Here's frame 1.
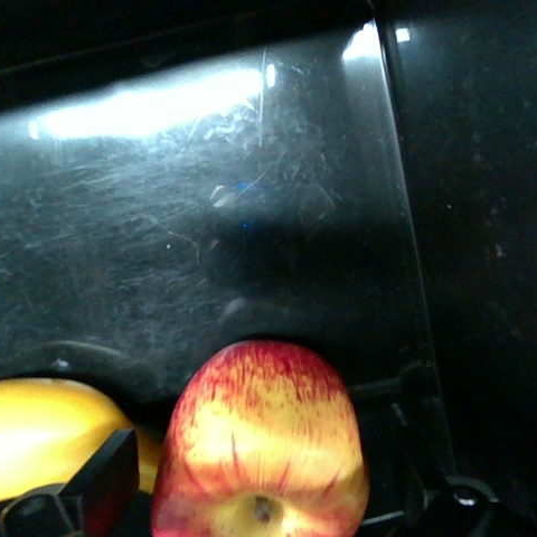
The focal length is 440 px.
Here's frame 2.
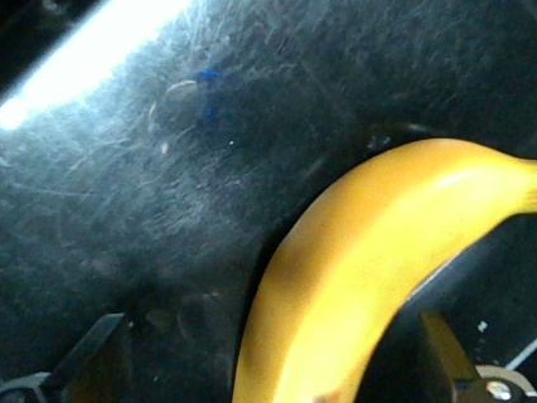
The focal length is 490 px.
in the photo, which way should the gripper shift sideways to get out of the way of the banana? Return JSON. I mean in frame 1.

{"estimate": "right"}

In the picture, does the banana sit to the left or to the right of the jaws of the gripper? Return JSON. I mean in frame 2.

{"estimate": "right"}

